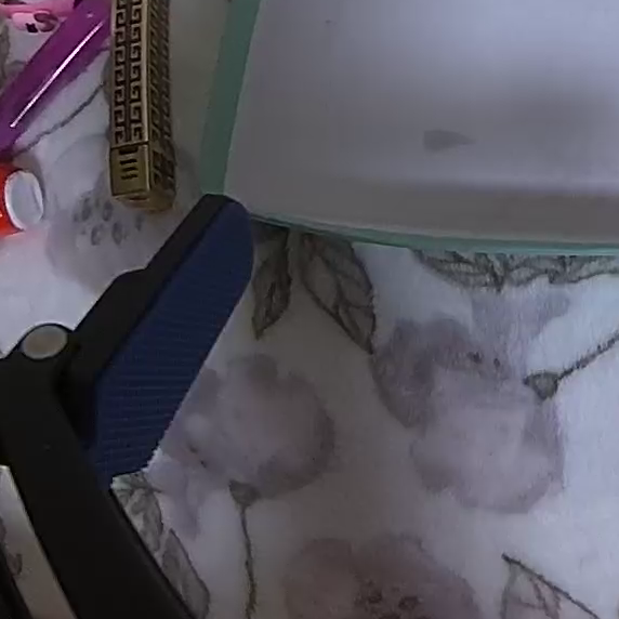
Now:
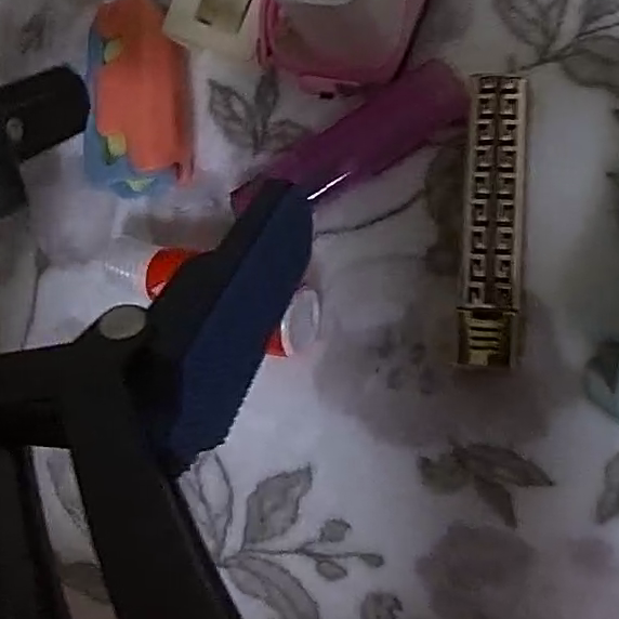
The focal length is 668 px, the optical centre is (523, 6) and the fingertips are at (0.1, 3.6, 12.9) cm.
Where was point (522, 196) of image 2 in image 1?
[150, 62]
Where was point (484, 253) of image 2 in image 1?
[123, 104]
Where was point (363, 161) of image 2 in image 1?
[58, 71]
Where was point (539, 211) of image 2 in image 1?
[176, 79]
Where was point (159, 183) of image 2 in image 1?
out of view
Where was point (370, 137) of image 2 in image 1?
[61, 53]
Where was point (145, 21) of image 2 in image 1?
out of view
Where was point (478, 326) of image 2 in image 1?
[123, 160]
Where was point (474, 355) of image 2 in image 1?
[122, 188]
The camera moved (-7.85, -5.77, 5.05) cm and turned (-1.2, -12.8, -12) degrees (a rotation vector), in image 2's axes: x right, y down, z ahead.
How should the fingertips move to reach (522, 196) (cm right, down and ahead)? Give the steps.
Match in image 1: (150, 62)
Lens distortion: significant, but it mostly cancels in the depth
With the camera's turn undone = (150, 62) rotated by (1.2, 12.8, 12) degrees = (324, -13)
Disparity in y = -13 - 196 = -209 px
Pixels from centre = -13 - 6 = -19 px
Depth = (focal length · move down - pixels from centre · move ahead) / disparity = (668 · (-5.77) - (-19) · 5.05) / (-209) = (-3854.36 - (-95.95)) / (-209) = -3758.41 / (-209) = 18.0 cm
Right of the camera = (x - centre x) · depth / focal length = (522 - 523) · 18.0 / 668 = 0.0 cm
Down from the camera = (y - centre y) · depth / focal length = (196 - 6) · 18.0 / 668 = 5.1 cm
Offset = (right, down, depth) - fingertips = (0.0, 5.1, 18.0) - (0.1, 3.6, 12.9) = (-0.1, 1.5, 5.1) cm
Between the fingers? no
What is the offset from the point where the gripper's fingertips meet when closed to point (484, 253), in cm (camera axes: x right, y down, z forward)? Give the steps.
Match in image 1: (123, 104)
Lens distortion: significant, but it mostly cancels in the depth
With the camera's turn undone = (123, 104) rotated by (1.2, 12.8, 12) degrees = (295, 19)
Disparity in y = 19 - 253 = -234 px
Pixels from centre = 19 - 6 = 13 px
Depth = (focal length · move down - pixels from centre · move ahead) / disparity = (668 · (-5.77) - 13 · 5.05) / (-234) = (-3854.36 - 65.65) / (-234) = -3920.01 / (-234) = 16.8 cm
Right of the camera ≈ -1.0 cm
Down from the camera ≈ 6.5 cm
Offset = (right, down, depth) - fingertips = (-1.0, 6.5, 16.8) - (0.1, 3.6, 12.9) = (-1.1, 2.9, 3.9) cm
Between the fingers? no
